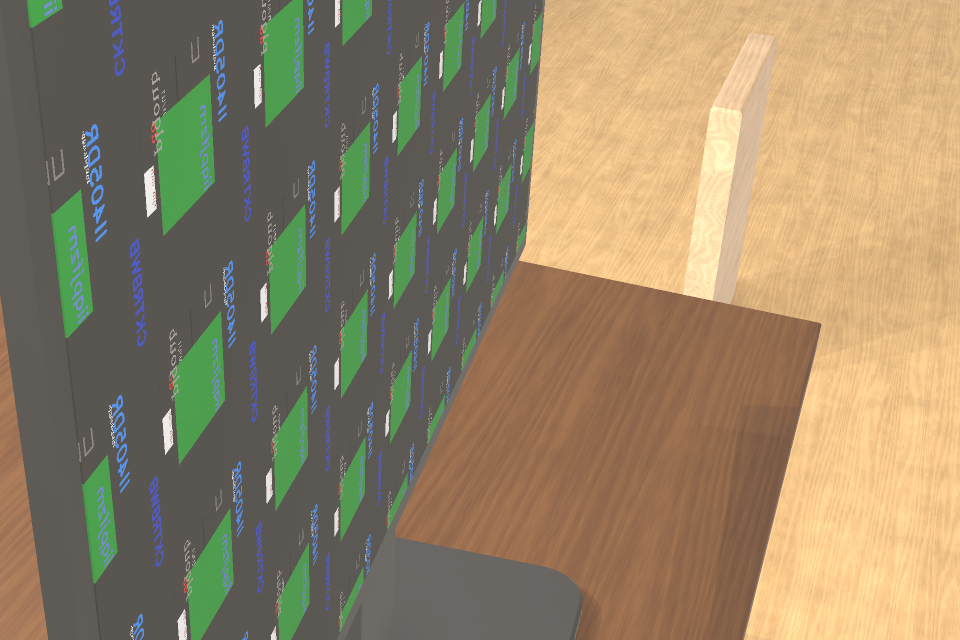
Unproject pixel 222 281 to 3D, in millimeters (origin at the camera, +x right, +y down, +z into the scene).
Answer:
(-69, -10, 383)

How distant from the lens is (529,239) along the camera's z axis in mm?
2544

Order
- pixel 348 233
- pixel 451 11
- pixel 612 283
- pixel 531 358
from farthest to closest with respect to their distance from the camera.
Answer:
pixel 612 283 > pixel 531 358 > pixel 451 11 > pixel 348 233

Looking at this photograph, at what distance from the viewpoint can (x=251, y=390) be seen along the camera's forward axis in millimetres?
421

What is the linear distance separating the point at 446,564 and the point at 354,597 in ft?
0.665

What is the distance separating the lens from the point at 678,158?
2.875m

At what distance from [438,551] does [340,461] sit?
0.280 meters

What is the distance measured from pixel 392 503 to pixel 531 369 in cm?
36.0

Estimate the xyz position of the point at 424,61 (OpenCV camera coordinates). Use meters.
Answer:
(-0.022, -0.101, 0.560)

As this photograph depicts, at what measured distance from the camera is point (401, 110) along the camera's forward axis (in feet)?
1.766

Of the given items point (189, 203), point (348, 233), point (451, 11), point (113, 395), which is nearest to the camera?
point (113, 395)

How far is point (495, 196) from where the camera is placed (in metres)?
0.763

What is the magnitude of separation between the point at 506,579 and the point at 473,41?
1.000 ft

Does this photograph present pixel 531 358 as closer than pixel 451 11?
No

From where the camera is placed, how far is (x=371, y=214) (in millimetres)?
521

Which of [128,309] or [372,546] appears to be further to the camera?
[372,546]

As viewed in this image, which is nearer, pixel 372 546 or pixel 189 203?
pixel 189 203

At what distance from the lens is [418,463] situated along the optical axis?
681 millimetres

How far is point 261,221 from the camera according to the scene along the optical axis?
0.405 metres

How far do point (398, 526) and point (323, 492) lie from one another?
322mm

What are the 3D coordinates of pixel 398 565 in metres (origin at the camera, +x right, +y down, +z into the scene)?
(-0.045, 0.136, 0.793)

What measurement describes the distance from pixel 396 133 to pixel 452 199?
122 millimetres

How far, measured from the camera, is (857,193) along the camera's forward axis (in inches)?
109.43
